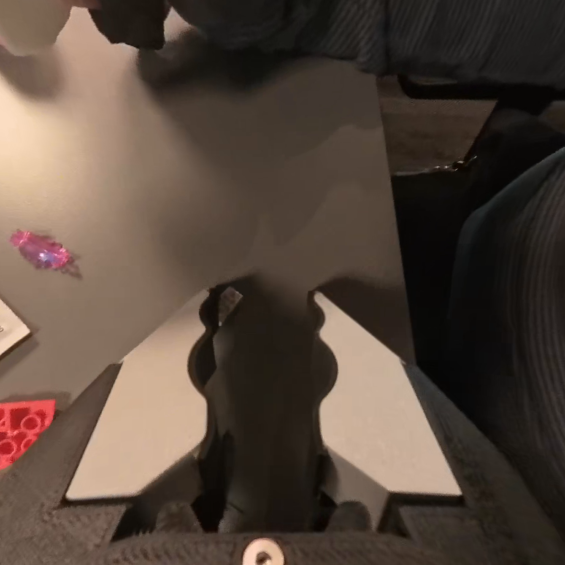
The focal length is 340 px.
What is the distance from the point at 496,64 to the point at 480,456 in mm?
242

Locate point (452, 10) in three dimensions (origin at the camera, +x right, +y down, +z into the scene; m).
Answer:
(0.086, -0.135, 0.200)

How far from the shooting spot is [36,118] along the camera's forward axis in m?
0.178

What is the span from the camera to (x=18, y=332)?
0.134 metres

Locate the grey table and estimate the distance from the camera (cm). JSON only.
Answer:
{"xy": [169, 170], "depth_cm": 17.7}

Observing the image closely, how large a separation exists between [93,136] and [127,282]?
0.081m

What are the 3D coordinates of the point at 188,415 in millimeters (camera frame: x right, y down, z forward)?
(-22, 31, 74)

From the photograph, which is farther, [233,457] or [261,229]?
[261,229]

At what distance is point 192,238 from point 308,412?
0.096 metres

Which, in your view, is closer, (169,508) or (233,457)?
(169,508)

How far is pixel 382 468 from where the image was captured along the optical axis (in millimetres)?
63

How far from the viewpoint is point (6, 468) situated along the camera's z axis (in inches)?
4.51

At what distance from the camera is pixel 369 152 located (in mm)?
197

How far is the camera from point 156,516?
5.8cm

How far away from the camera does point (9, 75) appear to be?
0.609 feet

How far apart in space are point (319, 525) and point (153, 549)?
0.331ft

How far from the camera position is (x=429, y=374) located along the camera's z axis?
0.819ft

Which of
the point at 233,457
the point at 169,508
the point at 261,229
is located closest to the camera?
the point at 169,508
